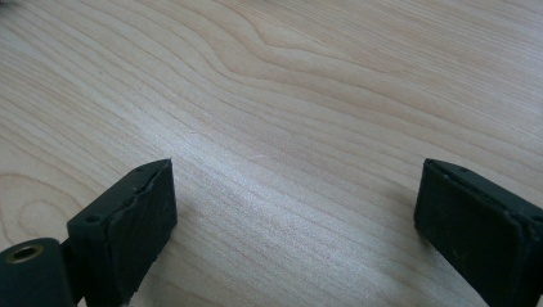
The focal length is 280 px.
**Please report the distance between the lens and pixel (305, 117).
[A] 11.9 cm [B] 19.7 cm [C] 32.6 cm**
A

**Determine the additional camera distance of pixel (405, 87) over pixel (339, 270).
[A] 2.0 cm [B] 3.7 cm**
B

**Find the distance between pixel (427, 19) and the camera.
[A] 51.7 cm [B] 27.8 cm [C] 15.0 cm [D] 8.1 cm**
C

**So is pixel (104, 184) further from the camera than 5.6 cm, would you say?
[A] Yes [B] No**
A

